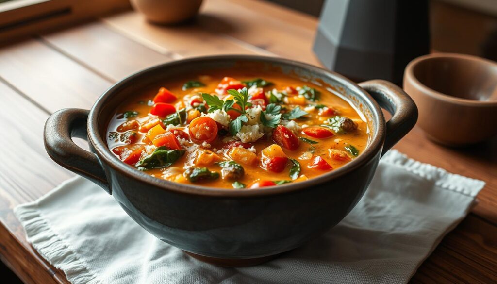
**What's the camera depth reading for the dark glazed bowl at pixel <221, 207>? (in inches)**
18.6

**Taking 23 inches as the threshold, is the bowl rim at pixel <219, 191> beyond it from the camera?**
No.

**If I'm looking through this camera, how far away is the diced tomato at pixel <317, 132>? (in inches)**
23.0

